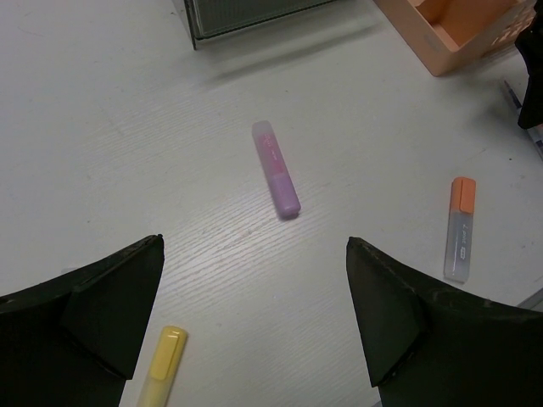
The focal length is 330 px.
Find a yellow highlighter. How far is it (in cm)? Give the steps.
Position in the image: (155, 392)
Endpoints: (151, 364), (175, 373)
Span in pixels = √((175 − 151)² + (373 − 364)²) = 26 px
Physical span ≈ 2.3 cm
Distance from the camera = focal length × physical span ÷ span in pixels = 330 × 2.3 ÷ 26 = 29.2 cm
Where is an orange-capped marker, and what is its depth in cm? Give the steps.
Position in the image: (462, 195)
Endpoints: (455, 281), (464, 177)
Span in pixels = √((464 − 455)² + (281 − 177)²) = 104 px
Physical span ≈ 11.6 cm
Distance from the camera = focal length × physical span ÷ span in pixels = 330 × 11.6 ÷ 104 = 36.8 cm
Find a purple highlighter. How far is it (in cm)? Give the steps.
Position in the image: (280, 182)
Endpoints: (265, 173), (285, 166)
Span in pixels = √((285 − 265)² + (173 − 166)²) = 21 px
Physical span ≈ 2.3 cm
Distance from the camera = focal length × physical span ÷ span in pixels = 330 × 2.3 ÷ 21 = 36.1 cm
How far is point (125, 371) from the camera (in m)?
0.111
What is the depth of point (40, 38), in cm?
43.1
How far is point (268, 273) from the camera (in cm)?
34.2
